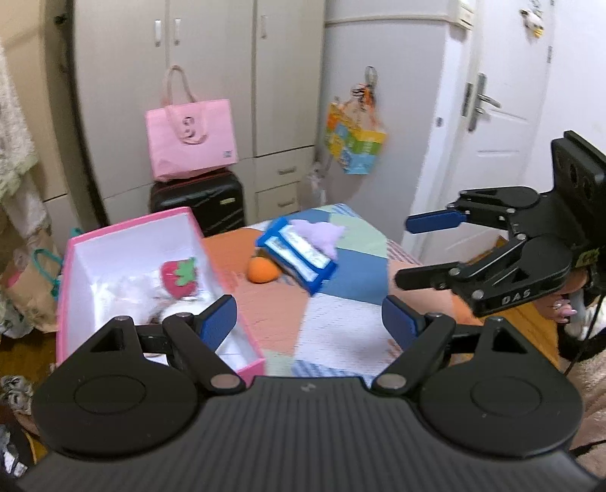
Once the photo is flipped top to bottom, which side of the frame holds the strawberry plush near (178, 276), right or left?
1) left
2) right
1
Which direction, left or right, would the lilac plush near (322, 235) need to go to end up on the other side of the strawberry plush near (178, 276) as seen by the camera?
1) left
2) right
1
